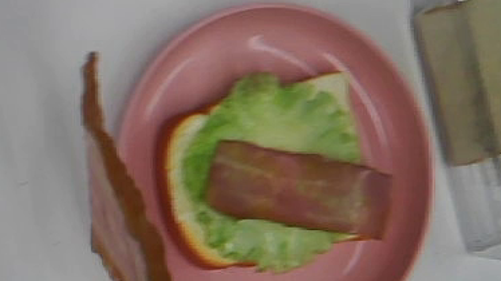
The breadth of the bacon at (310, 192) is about 4 cm.
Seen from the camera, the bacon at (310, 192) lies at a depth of 39 cm.
